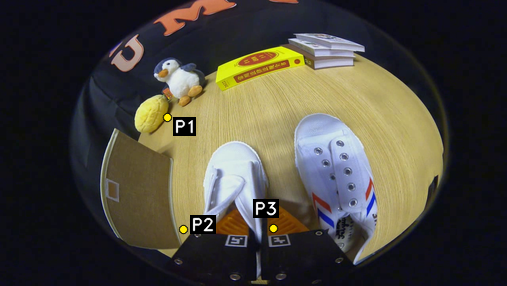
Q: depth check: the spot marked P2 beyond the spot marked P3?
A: yep
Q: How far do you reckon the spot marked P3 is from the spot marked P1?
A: 53.1 cm
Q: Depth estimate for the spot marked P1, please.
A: 40.4 cm
